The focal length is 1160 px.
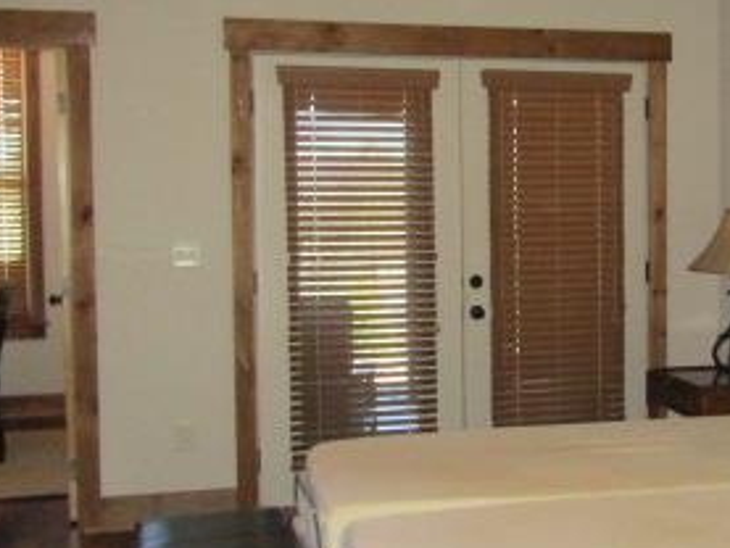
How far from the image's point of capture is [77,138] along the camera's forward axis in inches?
197

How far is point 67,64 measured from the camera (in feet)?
16.4

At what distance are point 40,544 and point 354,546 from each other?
8.80ft

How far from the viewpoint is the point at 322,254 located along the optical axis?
5138 millimetres

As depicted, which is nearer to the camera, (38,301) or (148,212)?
(148,212)

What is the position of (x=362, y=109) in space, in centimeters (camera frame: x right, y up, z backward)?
(-1, 72, -513)

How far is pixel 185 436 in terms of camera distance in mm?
5140

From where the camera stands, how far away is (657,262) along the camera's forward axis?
5315 mm

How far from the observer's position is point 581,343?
17.4 ft

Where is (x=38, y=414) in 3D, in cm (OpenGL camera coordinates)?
(-194, -85, -744)

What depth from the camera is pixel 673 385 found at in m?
4.73

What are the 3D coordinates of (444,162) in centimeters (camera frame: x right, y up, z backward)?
(36, 50, -518)

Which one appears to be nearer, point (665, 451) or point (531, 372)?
point (665, 451)

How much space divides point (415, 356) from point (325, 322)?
424 mm

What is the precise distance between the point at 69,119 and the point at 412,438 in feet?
7.05

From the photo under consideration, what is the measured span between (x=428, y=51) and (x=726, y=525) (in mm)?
2917

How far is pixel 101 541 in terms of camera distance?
5.00 meters

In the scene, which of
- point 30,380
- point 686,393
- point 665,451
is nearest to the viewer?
point 665,451

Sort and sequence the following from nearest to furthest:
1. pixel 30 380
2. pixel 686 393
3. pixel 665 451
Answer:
pixel 665 451, pixel 686 393, pixel 30 380

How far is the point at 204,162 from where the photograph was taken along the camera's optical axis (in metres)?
5.09

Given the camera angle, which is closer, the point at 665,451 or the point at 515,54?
the point at 665,451

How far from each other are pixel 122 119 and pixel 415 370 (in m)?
1.63

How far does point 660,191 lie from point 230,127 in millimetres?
1961
